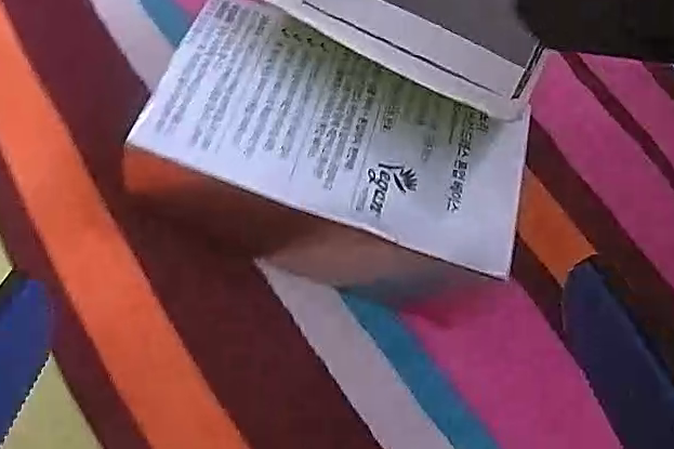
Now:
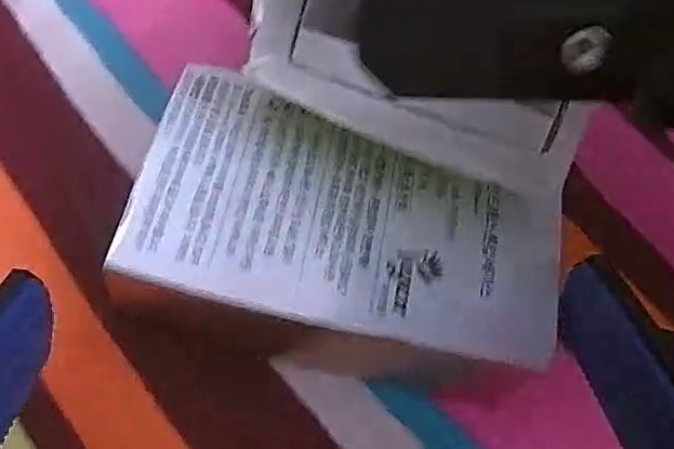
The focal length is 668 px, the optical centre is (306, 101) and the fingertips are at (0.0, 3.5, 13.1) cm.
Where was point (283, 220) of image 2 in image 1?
[283, 124]
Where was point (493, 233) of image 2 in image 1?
[463, 160]
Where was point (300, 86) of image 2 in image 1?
[311, 15]
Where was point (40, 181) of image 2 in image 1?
[68, 88]
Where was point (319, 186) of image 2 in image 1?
[317, 100]
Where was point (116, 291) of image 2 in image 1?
[133, 174]
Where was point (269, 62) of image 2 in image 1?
out of view
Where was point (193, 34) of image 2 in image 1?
out of view
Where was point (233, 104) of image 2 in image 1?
[251, 26]
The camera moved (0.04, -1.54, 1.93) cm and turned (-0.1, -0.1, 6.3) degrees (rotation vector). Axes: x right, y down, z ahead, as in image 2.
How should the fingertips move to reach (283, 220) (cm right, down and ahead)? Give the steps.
Same point in image 1: (283, 124)
Lens distortion: small
With the camera's turn undone = (283, 124) rotated by (0.1, 0.1, -6.3) degrees = (287, 125)
Parallax in y = 125 - 220 = -95 px
Pixels from centre = 125 - 101 = 24 px
Depth = (focal length * move down - pixels from centre * move ahead) / parallax = (668 * (-1.54) - 24 * 1.93) / (-95) = (-1028.72 - 46.32) / (-95) = -1075.04 / (-95) = 11.3 cm
Right of the camera = (x - centre x) * depth / focal length = (283 - 306) * 11.3 / 668 = -0.4 cm
Down from the camera = (y - centre y) * depth / focal length = (220 - 101) * 11.3 / 668 = 2.0 cm
From the fingertips = (right, down, depth) - fingertips = (-0.4, 2.0, 11.3) - (0.0, 3.5, 13.1) = (-0.4, -1.5, -1.8) cm
Between the fingers? no
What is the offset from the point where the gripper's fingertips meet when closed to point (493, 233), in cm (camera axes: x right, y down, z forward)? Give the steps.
Same point in image 1: (463, 160)
Lens distortion: small
With the camera's turn undone = (463, 160) rotated by (0.1, 0.1, -6.3) degrees = (470, 141)
Parallax in y = 141 - 233 = -92 px
Pixels from centre = 141 - 101 = 40 px
Depth = (focal length * move down - pixels from centre * move ahead) / parallax = (668 * (-1.54) - 40 * 1.93) / (-92) = (-1028.72 - 77.2) / (-92) = -1105.92 / (-92) = 12.0 cm
Right of the camera: about 3.5 cm
Down from the camera: about 2.5 cm
From the fingertips = (right, down, depth) - fingertips = (3.5, 2.5, 12.0) - (0.0, 3.5, 13.1) = (3.5, -1.0, -1.1) cm
Between the fingers? maybe
